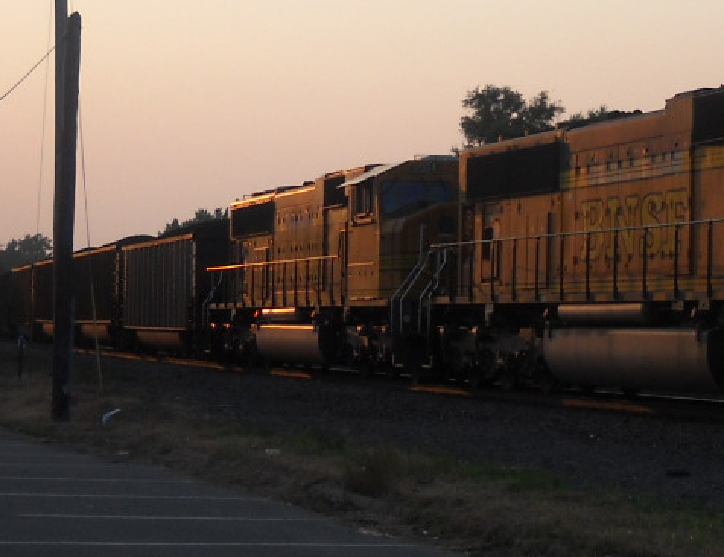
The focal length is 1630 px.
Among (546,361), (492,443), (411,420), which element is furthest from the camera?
(546,361)

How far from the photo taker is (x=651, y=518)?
11.2 metres

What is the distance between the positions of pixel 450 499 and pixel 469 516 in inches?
30.5

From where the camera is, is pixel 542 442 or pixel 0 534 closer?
pixel 0 534

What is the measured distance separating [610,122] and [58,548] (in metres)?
15.2

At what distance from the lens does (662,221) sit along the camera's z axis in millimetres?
22369

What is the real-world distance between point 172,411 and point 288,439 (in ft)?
18.4

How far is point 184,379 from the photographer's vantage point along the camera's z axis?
1345 inches

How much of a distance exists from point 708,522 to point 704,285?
34.7 feet

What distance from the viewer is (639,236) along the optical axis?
2297 cm

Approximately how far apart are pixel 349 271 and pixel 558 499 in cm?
2091

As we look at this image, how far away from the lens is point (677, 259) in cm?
2190

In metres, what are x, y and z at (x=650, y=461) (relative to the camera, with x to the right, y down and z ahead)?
(2.76, 1.76, 15.53)

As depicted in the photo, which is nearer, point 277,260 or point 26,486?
point 26,486

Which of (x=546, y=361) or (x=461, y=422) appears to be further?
(x=546, y=361)

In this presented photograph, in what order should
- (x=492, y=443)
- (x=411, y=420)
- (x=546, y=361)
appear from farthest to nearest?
(x=546, y=361) > (x=411, y=420) > (x=492, y=443)

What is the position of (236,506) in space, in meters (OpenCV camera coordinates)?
(-1.02, 1.86, 13.62)

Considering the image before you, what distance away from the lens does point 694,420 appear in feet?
66.7

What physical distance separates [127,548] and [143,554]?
292 mm

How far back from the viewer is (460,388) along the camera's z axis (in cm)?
2881

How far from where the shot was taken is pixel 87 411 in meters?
23.6

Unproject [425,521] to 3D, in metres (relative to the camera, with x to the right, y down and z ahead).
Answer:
(0.47, 1.79, 12.17)

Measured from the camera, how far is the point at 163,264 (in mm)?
45964
